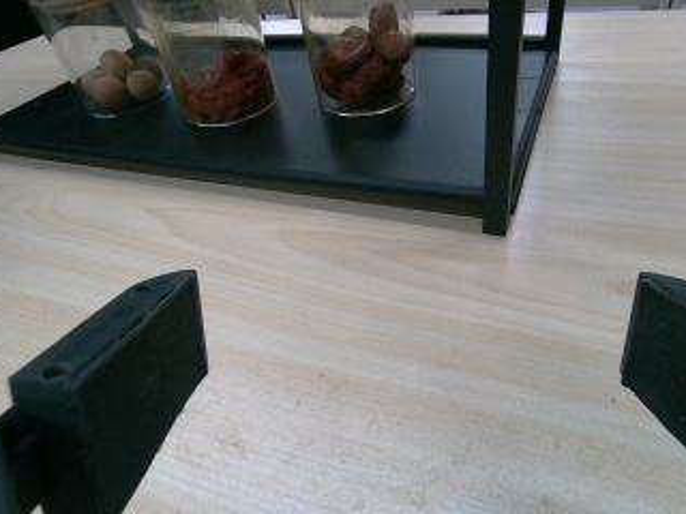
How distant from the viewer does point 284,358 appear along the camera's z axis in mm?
169

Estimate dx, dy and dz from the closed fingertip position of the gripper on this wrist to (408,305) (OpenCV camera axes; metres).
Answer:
(0.010, 0.012, 0.067)

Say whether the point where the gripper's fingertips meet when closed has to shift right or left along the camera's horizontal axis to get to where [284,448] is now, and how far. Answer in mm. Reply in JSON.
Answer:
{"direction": "left", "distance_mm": 33}

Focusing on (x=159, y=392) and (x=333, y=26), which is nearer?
(x=159, y=392)

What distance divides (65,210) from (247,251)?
0.424 feet

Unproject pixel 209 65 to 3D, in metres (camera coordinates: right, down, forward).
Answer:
(-0.079, -0.114, 0.281)

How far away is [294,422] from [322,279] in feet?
0.212

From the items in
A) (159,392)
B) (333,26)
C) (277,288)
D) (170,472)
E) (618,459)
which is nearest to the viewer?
(159,392)

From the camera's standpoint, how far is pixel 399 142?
25.5cm

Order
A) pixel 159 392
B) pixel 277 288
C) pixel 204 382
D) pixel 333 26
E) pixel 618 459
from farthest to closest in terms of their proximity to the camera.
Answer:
pixel 333 26, pixel 277 288, pixel 204 382, pixel 618 459, pixel 159 392

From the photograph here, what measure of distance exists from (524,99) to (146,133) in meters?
0.243

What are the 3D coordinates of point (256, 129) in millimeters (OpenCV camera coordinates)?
(-54, -80, 296)

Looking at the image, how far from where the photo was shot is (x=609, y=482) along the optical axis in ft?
0.393

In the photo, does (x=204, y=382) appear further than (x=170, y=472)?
Yes

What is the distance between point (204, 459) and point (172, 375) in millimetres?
77

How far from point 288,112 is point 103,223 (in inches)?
5.11

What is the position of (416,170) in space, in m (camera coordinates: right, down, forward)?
(0.037, -0.043, 0.232)

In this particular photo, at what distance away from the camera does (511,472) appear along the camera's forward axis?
0.127 m

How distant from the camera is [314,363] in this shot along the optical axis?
166 mm

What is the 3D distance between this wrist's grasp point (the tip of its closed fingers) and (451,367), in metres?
0.057

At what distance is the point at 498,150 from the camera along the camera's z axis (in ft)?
0.570

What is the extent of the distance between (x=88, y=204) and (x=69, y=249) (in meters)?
0.042

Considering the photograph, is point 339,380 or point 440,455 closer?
point 440,455

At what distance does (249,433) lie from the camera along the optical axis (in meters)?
0.150

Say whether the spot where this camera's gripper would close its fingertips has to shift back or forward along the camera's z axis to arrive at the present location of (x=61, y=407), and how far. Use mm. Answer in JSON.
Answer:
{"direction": "back", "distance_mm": 51}

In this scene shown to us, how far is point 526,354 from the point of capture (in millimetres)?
153

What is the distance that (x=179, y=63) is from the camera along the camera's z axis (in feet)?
0.936
